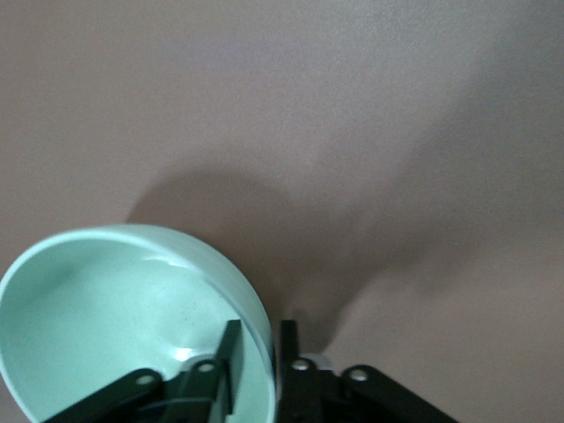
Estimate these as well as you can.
For the fingers to line up with the green bowl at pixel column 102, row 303, the hand should shift 8.4 cm left.
Viewed through the wrist-mounted camera, the green bowl is displaced vertically from the gripper's boresight by 1.1 cm up.
